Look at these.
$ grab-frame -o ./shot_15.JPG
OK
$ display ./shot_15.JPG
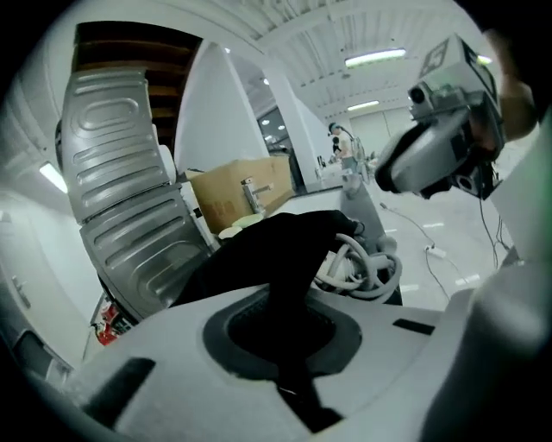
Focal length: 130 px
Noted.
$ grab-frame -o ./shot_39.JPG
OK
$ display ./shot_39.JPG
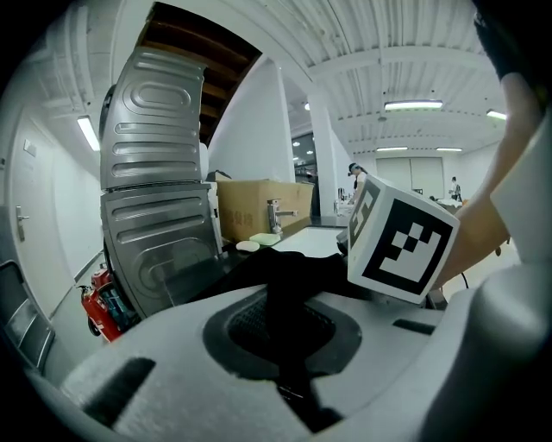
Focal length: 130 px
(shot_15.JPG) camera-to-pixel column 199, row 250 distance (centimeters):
63.8
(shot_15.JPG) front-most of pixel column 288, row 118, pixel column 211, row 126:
pixel column 211, row 126
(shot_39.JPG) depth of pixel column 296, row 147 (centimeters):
442.1
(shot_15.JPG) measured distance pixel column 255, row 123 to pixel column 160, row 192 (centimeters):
104.2
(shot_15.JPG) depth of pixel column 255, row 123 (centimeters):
106.9
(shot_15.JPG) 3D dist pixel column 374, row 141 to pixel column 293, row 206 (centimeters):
626.9
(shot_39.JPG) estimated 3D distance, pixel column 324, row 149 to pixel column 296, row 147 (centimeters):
313.7
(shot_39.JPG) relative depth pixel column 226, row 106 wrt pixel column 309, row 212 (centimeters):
30.1
